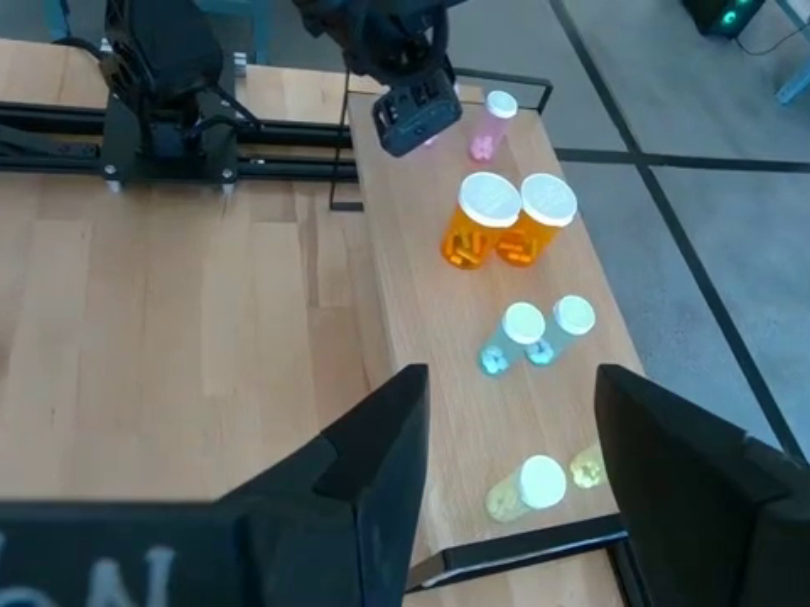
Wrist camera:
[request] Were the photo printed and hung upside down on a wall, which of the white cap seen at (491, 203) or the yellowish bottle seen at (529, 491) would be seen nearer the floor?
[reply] the white cap
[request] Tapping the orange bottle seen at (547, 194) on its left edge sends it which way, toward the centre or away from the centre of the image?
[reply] away from the centre
